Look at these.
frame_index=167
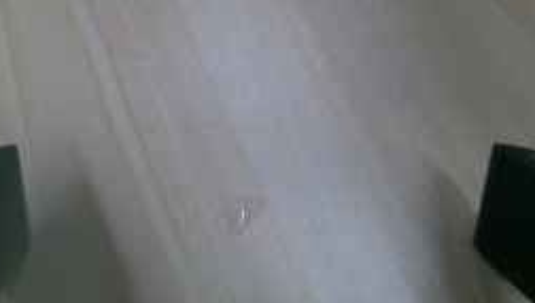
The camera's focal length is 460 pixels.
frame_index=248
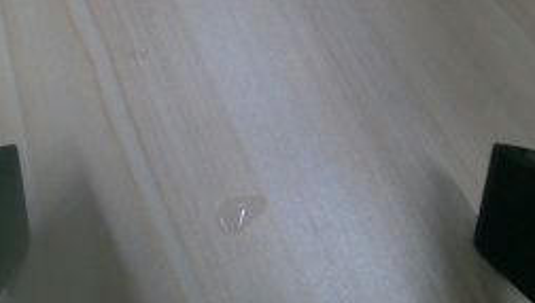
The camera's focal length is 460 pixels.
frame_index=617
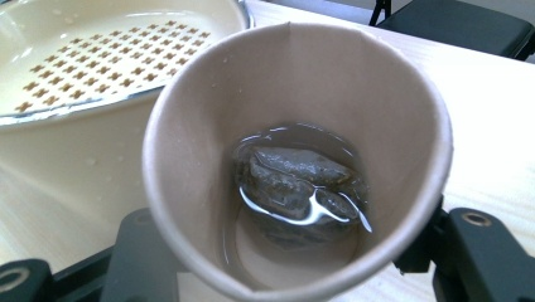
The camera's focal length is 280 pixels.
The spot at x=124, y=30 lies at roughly 19.0 cm from the camera.
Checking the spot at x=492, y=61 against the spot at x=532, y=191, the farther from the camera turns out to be the spot at x=492, y=61.
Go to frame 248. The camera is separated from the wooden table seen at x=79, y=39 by 11.4 cm.
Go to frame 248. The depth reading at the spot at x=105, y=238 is 9.4 cm.
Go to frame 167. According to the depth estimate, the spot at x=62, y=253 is 9.2 cm from the camera.
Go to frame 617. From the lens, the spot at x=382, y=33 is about 38.7 cm away.
